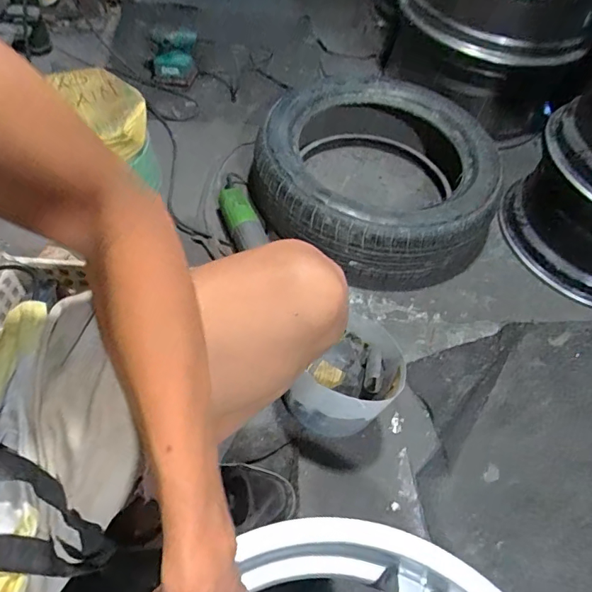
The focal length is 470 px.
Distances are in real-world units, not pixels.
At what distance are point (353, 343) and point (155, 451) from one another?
1.489 feet

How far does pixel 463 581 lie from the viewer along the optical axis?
42.7cm

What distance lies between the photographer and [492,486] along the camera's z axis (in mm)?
719

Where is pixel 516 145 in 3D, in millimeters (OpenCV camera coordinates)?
(641, -437, 1356)

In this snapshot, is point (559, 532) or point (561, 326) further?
point (561, 326)

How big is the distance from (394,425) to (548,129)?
69.8 cm

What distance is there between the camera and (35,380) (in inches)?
14.41

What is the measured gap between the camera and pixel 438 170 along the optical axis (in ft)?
3.823

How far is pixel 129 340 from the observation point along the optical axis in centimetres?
29.8

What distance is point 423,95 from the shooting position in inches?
45.71

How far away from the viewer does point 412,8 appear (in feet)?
4.373

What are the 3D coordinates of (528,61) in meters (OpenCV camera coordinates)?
(0.566, -0.571, 1.134)

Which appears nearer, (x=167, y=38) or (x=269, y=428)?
(x=269, y=428)

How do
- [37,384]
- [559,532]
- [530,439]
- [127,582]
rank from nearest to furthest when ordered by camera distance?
1. [37,384]
2. [127,582]
3. [559,532]
4. [530,439]

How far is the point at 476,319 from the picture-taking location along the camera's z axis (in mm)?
915

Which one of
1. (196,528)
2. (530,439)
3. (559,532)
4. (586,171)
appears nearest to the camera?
(196,528)

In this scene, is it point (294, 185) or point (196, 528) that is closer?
point (196, 528)

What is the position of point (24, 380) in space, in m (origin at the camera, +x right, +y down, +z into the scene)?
(-0.212, 0.066, 0.364)

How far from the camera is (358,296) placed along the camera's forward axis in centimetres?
92.2

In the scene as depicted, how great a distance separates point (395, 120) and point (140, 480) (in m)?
1.090

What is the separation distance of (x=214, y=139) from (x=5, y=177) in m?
1.039

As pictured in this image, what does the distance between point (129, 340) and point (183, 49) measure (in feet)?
3.965

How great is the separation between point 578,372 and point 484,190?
1.285 ft
